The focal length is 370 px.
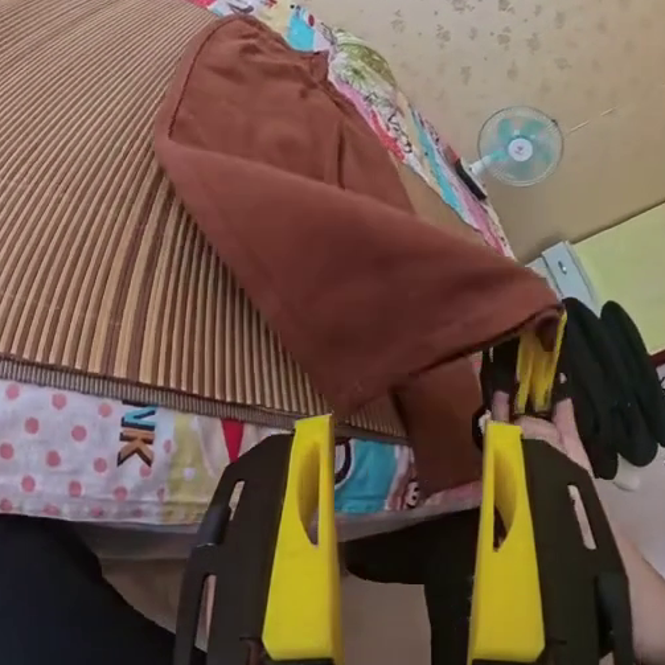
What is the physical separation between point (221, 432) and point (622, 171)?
9.615 feet

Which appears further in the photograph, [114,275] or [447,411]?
[447,411]

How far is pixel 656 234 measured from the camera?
2.106 meters

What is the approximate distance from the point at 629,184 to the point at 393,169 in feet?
7.677

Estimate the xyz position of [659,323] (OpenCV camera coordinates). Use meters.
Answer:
(2.173, -0.206, 1.925)

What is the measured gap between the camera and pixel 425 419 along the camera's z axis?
0.478 meters

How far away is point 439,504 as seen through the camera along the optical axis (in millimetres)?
514

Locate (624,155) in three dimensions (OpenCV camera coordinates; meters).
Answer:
(1.814, -1.338, 1.904)

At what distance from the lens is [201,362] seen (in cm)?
31.7

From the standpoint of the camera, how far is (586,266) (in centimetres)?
242.2

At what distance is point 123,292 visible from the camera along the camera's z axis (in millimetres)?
302

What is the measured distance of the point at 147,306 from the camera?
12.28 inches

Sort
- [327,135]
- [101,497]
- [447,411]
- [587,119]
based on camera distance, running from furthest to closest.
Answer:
1. [587,119]
2. [327,135]
3. [447,411]
4. [101,497]

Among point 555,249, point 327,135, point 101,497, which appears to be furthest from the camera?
point 555,249

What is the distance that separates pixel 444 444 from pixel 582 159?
245.0 cm

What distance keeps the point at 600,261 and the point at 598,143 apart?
0.914 metres

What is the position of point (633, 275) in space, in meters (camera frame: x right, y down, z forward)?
(2.113, -0.551, 2.148)

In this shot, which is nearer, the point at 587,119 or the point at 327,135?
the point at 327,135

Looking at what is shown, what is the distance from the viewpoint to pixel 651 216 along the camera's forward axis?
7.135 ft

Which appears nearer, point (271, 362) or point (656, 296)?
point (271, 362)

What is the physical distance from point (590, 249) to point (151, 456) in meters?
3.118

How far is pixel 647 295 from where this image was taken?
6.691 ft

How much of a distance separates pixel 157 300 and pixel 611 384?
860 millimetres
